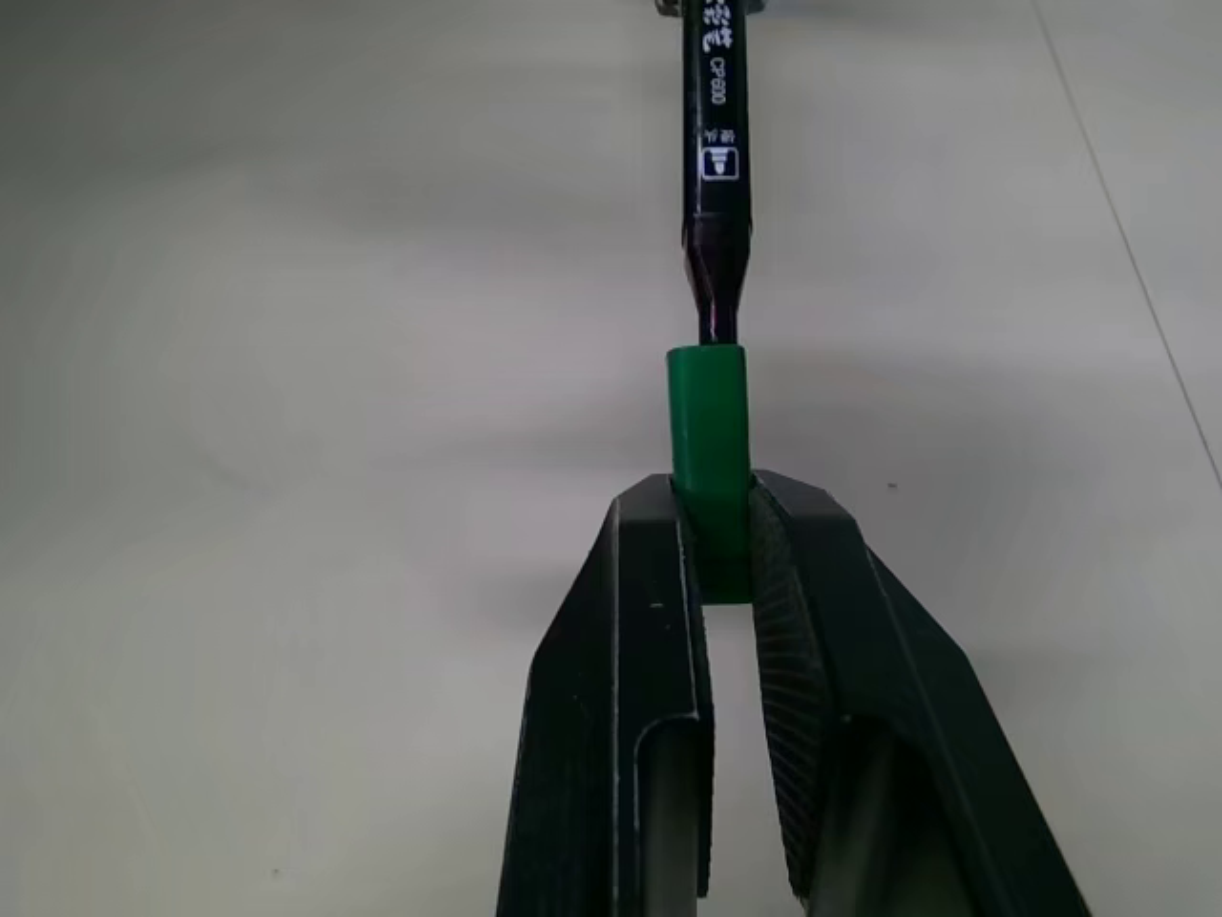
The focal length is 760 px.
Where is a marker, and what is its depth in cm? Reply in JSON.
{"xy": [720, 172], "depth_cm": 11.2}
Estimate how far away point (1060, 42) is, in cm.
30.4
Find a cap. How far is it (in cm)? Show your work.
Position in the image: (707, 449)
Edges: (706, 345), (718, 603)
Apparent size = sqrt((718 - 706)**2 + (603 - 345)**2) = 258 px
Actual size ~ 3.3 cm
Depth = focal length * actual size / apparent size = 760 * 3.3 / 258 = 9.7 cm
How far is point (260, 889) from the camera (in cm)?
15.0
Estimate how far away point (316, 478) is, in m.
0.186
